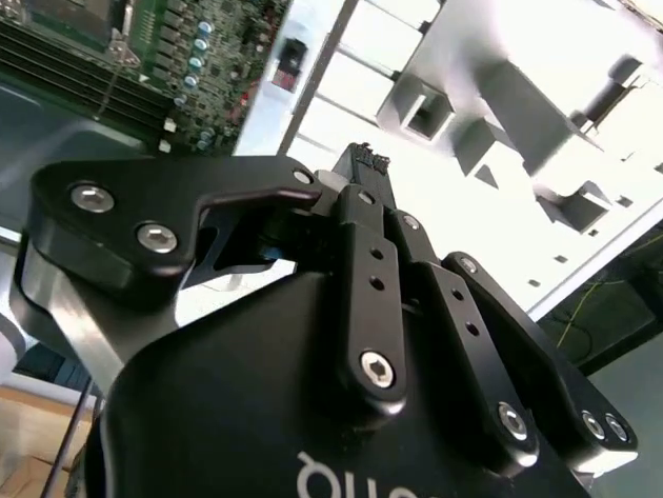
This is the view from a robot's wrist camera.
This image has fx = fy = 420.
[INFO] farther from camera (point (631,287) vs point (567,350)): point (567,350)
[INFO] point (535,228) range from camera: 16.1 inches
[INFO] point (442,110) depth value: 12.1 inches
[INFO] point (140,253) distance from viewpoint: 2.7 inches
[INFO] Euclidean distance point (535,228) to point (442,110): 6.9 inches
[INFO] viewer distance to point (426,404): 3.1 inches
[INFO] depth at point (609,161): 13.8 inches
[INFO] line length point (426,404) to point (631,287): 66.2 inches
